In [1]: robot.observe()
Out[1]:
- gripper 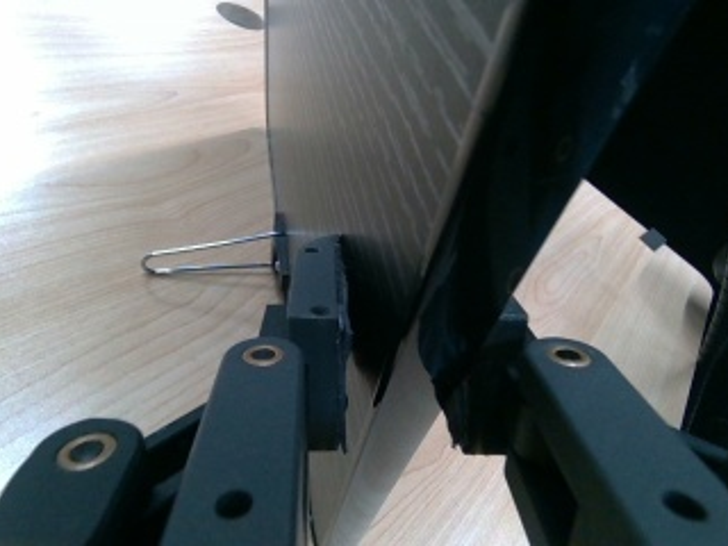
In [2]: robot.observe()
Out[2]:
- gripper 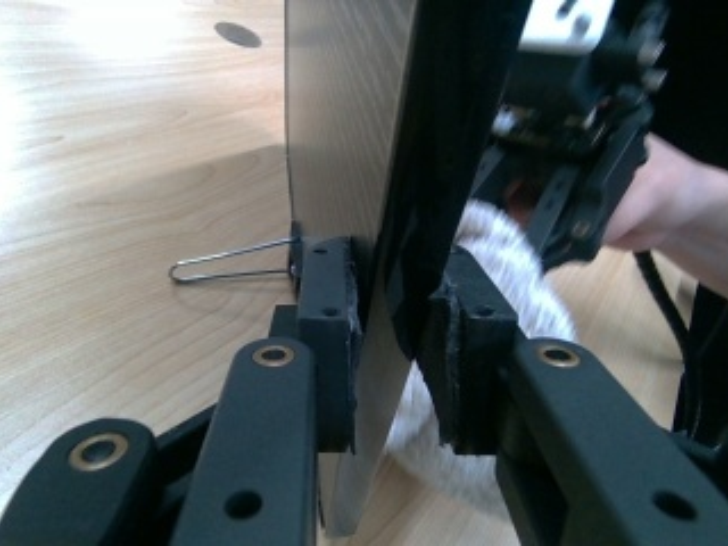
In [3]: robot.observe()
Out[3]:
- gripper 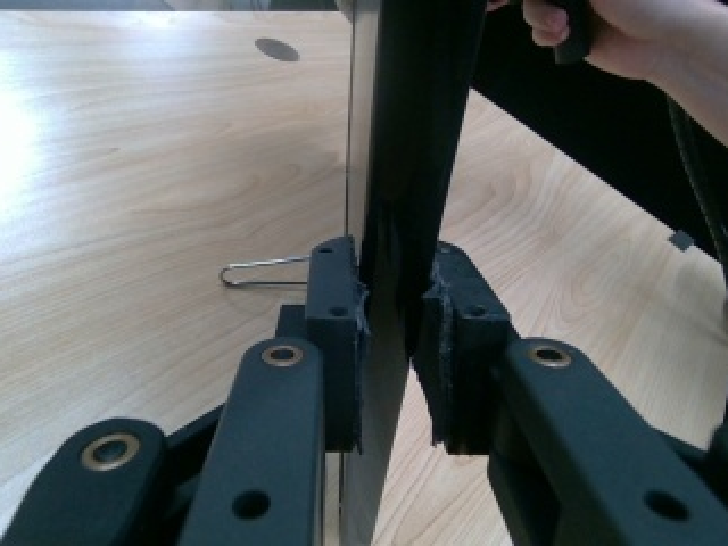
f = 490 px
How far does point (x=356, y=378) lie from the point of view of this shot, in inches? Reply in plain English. 3.2 inches or so.
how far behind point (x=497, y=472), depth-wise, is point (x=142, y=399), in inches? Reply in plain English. 5.2 inches farther.
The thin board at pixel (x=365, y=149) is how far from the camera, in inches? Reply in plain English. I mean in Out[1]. That's 3.7 inches.
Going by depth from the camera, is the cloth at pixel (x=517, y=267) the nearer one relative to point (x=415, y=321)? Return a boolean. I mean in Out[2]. False
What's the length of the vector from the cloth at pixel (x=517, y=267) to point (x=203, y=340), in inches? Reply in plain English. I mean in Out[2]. It's about 6.2 inches.
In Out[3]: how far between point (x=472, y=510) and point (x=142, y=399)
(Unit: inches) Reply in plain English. Roughly 6.4 inches in a straight line.
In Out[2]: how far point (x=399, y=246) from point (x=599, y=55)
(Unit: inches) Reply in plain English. 5.4 inches
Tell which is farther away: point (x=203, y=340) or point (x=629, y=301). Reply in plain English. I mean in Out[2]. It would be point (x=629, y=301).
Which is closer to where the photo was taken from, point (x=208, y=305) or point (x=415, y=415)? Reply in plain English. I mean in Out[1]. point (x=415, y=415)
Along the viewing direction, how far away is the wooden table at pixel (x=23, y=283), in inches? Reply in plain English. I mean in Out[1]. I'd say 8.2 inches.
